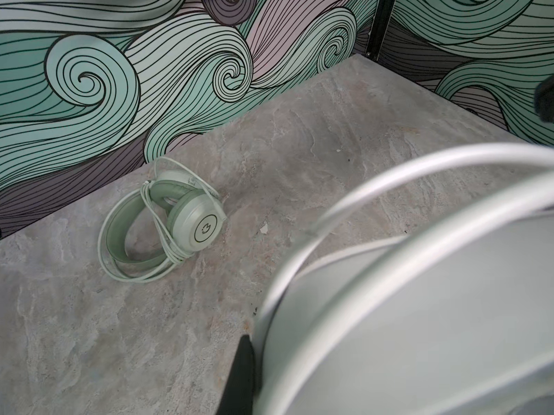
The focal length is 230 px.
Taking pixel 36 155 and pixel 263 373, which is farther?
pixel 36 155

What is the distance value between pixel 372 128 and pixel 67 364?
2.401 feet

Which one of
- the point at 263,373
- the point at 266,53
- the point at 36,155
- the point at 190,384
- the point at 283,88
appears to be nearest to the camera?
the point at 263,373

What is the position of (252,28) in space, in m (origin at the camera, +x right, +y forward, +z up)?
(-0.058, 0.536, 0.380)

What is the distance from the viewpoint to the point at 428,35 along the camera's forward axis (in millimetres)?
665

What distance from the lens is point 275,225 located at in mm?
451

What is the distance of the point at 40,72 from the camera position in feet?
1.18

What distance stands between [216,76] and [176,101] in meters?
0.11

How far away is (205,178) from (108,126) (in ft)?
0.74

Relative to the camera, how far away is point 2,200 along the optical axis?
1.408ft

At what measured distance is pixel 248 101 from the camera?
64.4 centimetres

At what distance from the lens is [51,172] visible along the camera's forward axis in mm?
454

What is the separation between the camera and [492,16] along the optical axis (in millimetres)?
560

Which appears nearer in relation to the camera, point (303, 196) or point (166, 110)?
point (303, 196)

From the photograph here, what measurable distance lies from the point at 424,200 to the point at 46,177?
0.77 metres

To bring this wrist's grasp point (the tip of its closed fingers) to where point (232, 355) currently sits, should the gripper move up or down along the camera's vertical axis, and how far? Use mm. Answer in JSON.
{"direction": "down", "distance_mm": 154}

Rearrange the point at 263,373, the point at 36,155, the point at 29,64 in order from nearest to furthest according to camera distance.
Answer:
the point at 263,373, the point at 29,64, the point at 36,155

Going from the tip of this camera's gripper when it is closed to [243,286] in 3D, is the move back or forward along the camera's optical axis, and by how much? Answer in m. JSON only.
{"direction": "forward", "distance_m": 0.298}

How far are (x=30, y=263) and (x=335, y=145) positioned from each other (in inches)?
26.84

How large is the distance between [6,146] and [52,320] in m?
0.31

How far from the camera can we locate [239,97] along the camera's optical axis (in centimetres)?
62.2

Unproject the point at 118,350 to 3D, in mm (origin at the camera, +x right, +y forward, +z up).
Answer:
(-250, 341, -211)

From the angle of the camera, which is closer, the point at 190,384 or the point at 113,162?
the point at 190,384

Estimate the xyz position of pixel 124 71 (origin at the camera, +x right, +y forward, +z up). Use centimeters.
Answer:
(-29.7, 43.3, 24.8)

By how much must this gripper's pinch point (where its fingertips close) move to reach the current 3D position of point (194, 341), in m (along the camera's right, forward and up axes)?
(-0.120, 0.256, -0.142)

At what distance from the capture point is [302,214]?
462 mm

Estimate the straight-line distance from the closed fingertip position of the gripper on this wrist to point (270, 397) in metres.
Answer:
0.04
